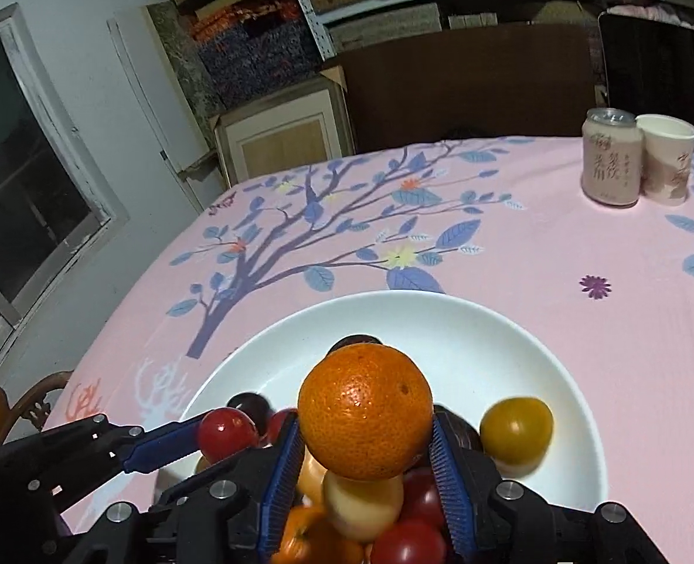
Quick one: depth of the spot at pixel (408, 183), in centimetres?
43.3 cm
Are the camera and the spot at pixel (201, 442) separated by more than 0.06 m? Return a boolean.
true
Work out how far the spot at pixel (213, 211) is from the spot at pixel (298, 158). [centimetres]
82.1 cm
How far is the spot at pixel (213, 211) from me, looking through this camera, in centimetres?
60.6 cm
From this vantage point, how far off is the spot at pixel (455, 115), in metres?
1.068 m
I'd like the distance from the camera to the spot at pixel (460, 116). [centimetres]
106.2 cm
